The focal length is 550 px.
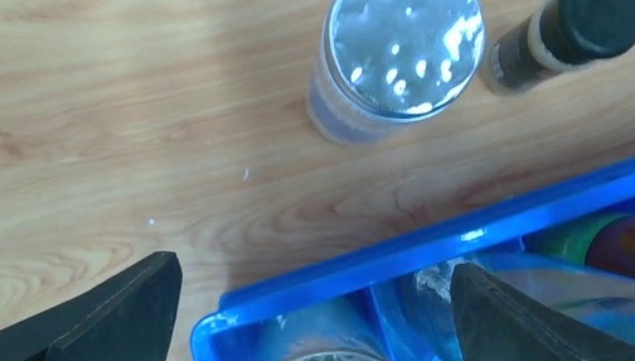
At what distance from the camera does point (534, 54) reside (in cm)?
28.1

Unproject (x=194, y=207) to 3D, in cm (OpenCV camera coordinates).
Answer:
(-7.5, 1.7, 33.3)

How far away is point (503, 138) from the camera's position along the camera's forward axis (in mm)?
348

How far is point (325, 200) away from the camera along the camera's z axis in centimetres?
33.9

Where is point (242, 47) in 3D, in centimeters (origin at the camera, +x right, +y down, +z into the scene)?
(-4.6, -8.1, 33.8)

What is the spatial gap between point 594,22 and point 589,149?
0.130 metres

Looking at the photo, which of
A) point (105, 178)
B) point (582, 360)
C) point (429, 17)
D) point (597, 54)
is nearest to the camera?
point (582, 360)

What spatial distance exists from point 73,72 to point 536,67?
267mm

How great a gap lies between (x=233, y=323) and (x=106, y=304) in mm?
154

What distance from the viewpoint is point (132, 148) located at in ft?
1.087

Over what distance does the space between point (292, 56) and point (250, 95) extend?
0.118ft

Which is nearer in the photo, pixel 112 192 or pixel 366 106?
pixel 366 106

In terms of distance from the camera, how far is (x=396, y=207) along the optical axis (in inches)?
13.48

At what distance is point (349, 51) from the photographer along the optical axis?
0.191 metres

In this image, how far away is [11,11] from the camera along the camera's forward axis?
32.8cm

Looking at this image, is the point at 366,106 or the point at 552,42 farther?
the point at 552,42

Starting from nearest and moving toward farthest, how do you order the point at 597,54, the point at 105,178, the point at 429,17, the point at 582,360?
the point at 582,360, the point at 429,17, the point at 597,54, the point at 105,178

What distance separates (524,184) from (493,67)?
0.078 meters

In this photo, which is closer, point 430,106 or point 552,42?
point 430,106

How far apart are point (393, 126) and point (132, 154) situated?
0.183 metres

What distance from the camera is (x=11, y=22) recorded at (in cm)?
32.8

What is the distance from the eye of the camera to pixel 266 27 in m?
0.339

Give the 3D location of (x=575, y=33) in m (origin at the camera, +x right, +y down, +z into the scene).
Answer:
(0.115, -0.065, 0.245)
